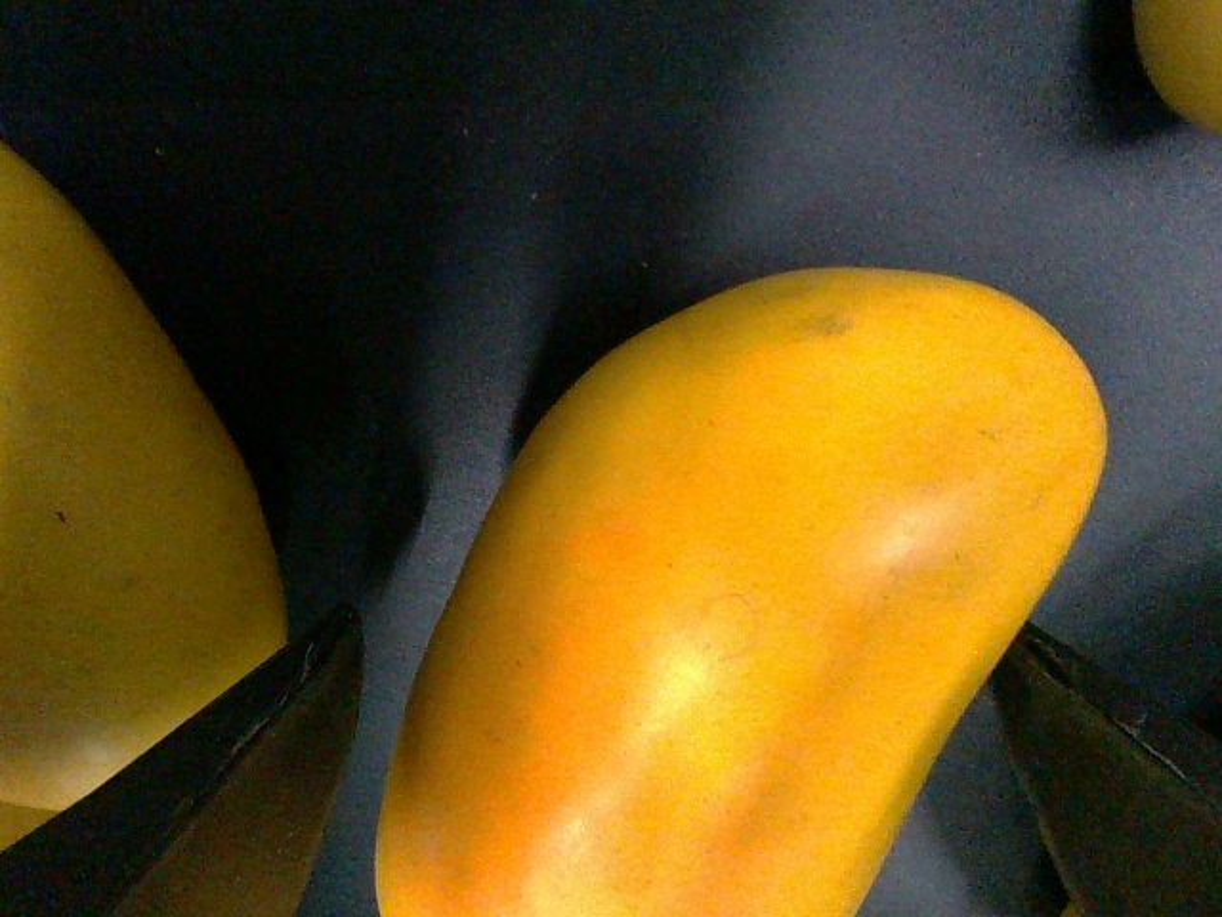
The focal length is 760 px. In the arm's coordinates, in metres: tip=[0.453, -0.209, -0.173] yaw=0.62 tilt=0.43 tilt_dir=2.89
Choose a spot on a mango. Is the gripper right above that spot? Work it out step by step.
Mango: pixel (764, 612)
Spot straight below the gripper: (670, 638)
Error right in the image: about 0.014 m
Error up in the image: about 0.016 m
Image right, in the arm's axes = (cos(yaw), sin(yaw)) = (cos(0.62), sin(0.62)) = (0.814, 0.581)
Image up, in the arm's axes = (-sin(yaw), cos(yaw)) = (-0.581, 0.814)
Move = error right * image right + error up * image up = 0.014 * (0.814, 0.581) + 0.016 * (-0.581, 0.814) = (0.002, 0.021) m
New position = tip + move = (0.453, -0.209) + (0.002, 0.021) = (0.455, -0.188) m
Distance to move = sqrt(0.002^2 + 0.021^2) = 0.021 m
Lined up (within 0.02 m)? 0.021 >= 0.02, so no
